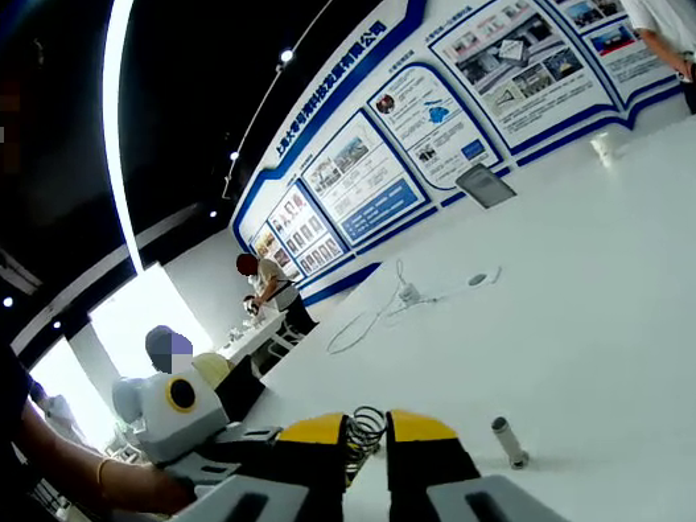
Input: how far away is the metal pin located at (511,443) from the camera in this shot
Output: 132mm
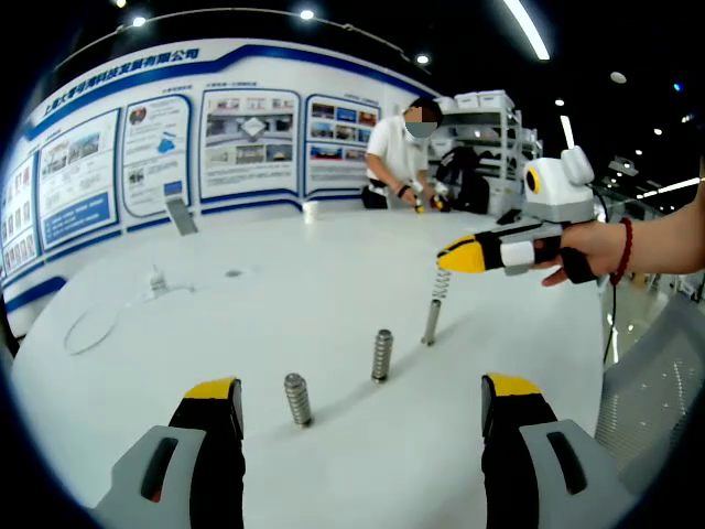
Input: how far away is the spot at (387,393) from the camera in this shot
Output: 194mm
